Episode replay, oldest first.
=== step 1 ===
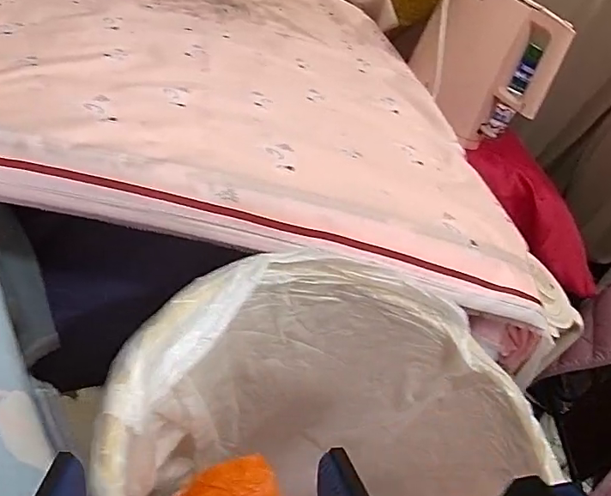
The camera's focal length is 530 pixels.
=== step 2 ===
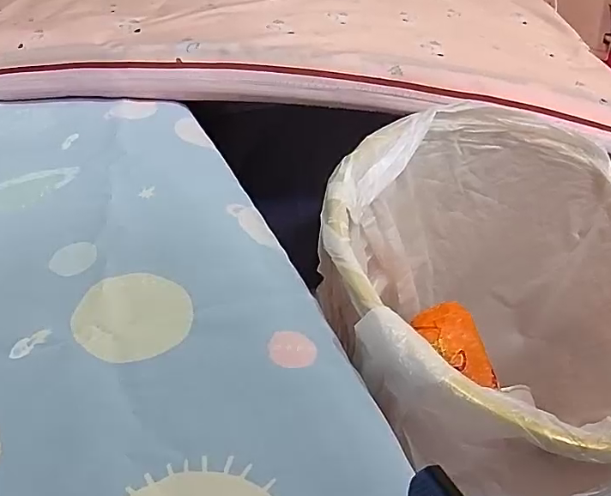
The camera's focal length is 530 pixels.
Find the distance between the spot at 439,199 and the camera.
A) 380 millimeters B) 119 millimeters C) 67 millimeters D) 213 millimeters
A)
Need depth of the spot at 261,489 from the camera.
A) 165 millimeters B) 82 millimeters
A)
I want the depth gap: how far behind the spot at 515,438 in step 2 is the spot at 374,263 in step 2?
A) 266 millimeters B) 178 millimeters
B)
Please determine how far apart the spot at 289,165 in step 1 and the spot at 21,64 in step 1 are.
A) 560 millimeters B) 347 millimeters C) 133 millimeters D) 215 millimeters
D)
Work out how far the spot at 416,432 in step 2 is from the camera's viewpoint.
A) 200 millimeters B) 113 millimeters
A)
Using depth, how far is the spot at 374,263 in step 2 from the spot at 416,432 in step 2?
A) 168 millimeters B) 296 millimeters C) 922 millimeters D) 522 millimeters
A)
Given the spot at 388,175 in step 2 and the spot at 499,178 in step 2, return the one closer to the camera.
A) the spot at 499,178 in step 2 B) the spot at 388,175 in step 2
B)
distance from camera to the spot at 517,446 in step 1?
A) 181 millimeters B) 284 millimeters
B)
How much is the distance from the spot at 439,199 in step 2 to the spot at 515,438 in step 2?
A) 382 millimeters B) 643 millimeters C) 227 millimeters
C)
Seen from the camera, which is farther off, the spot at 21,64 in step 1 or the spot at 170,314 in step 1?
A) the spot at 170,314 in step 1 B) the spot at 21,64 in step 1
B)
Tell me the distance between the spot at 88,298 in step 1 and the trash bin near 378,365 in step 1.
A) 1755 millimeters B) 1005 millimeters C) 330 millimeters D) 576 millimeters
C)
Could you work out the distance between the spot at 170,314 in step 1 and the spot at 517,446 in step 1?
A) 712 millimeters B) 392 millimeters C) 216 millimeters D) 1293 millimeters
C)
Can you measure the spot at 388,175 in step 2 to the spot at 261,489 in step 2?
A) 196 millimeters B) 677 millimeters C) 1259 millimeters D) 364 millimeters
A)
